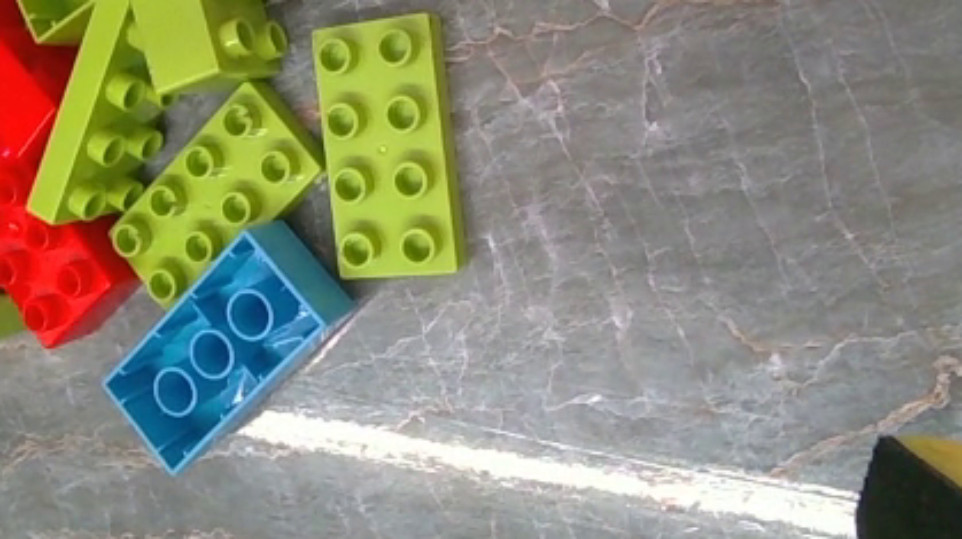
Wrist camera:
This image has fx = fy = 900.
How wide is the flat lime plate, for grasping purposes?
33 mm
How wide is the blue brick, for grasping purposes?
34 mm
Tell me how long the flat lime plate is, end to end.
63 mm
